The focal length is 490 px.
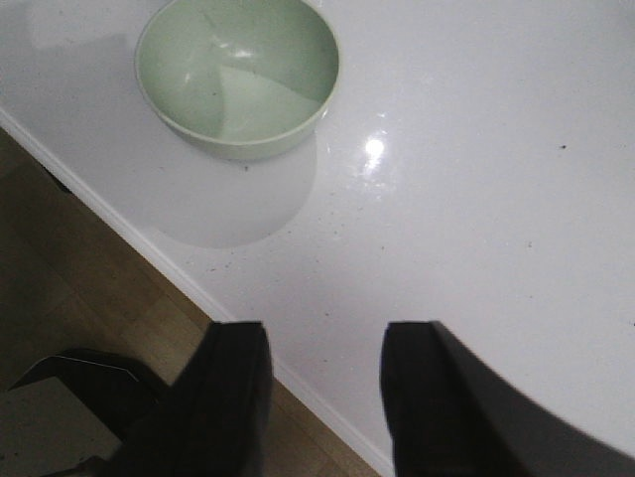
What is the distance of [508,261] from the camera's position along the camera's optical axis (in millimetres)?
343

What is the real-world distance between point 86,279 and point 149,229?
0.846 meters

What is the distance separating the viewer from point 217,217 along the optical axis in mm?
340

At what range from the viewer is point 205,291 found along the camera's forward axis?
319 millimetres

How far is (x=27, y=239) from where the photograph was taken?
3.618 feet

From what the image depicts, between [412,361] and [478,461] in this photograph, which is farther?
[412,361]

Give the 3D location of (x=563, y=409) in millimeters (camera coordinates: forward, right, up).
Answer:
(306, 154, -113)

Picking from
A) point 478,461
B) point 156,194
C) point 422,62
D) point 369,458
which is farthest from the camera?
point 422,62

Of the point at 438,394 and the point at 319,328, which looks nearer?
the point at 438,394

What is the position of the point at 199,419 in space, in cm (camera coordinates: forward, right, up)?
(8.1, -1.9, -3.2)

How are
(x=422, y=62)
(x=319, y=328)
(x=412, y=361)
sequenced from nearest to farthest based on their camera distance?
(x=412, y=361) → (x=319, y=328) → (x=422, y=62)

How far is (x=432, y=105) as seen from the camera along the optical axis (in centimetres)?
39.3

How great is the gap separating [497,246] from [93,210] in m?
0.282

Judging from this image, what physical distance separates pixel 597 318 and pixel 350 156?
0.203m

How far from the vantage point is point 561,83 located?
411 mm

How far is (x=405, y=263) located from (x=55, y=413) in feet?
2.180

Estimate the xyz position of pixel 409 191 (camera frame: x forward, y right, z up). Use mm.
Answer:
(360, 70, 26)

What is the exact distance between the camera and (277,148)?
312mm

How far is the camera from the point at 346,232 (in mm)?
343

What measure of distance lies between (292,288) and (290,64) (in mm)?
169

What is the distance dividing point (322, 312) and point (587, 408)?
0.175 meters

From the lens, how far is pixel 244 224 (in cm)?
33.9

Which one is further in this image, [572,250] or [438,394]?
[572,250]
